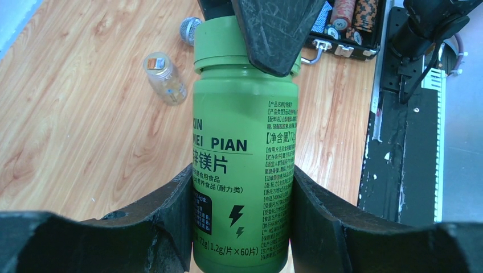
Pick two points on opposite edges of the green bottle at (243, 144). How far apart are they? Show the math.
Actual span ≈ 4.4 cm
Edges: (193, 144), (294, 146)
Apparent span = √((294 − 193)² + (146 − 144)²) = 101 px
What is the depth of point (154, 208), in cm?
8.0
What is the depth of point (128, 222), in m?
0.06
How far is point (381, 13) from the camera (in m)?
0.47
